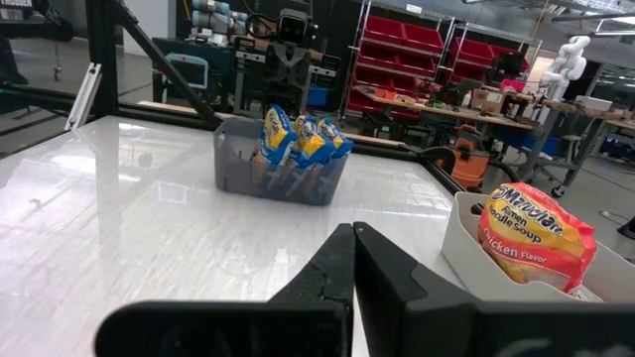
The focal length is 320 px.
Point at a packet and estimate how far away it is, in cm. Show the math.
Position in the image: (539, 242)
Edges: (509, 276), (559, 206)
Span in the image = √((559 - 509)² + (276 - 206)²) = 86 px
True span ≈ 8.2 cm
Distance = focal length · true span / span in the image = 320 · 8.2 / 86 = 30.5 cm
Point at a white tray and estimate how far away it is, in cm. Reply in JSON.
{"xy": [609, 278], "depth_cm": 34.5}
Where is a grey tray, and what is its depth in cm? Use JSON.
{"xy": [281, 182], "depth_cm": 45.5}
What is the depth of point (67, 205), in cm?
36.1
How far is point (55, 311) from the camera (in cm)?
23.9
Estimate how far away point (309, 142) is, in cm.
45.4
